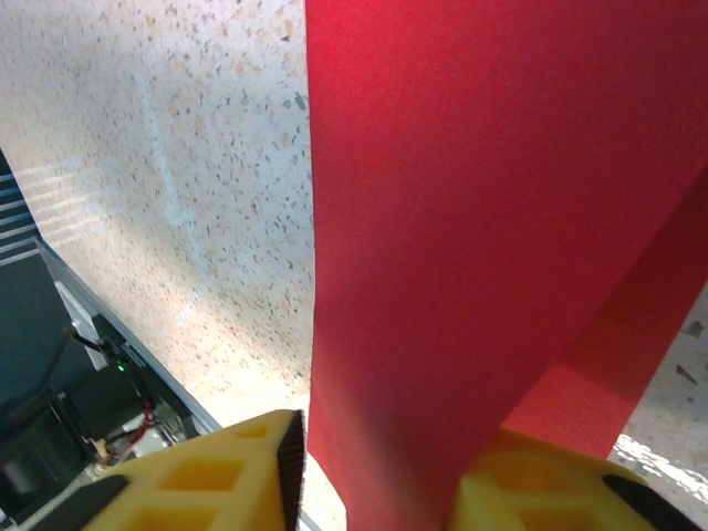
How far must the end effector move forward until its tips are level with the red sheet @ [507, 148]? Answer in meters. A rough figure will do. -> 0.02
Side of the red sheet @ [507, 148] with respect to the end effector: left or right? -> right
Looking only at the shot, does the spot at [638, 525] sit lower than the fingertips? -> yes
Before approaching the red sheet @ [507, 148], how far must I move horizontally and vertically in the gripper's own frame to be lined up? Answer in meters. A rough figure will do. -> right by 0.03, up by 0.06
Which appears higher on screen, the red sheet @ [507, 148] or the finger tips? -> the red sheet @ [507, 148]
